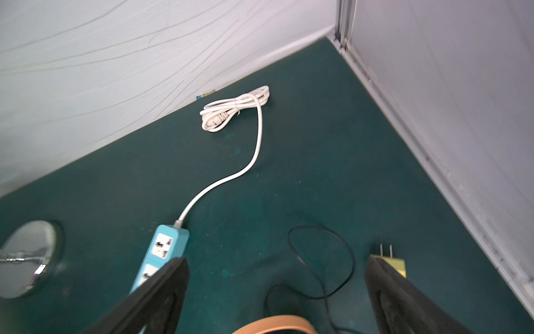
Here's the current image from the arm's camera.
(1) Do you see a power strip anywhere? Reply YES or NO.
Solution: YES.
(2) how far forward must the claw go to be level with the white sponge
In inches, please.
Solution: Not found.
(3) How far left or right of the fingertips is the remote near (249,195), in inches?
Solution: Not in view.
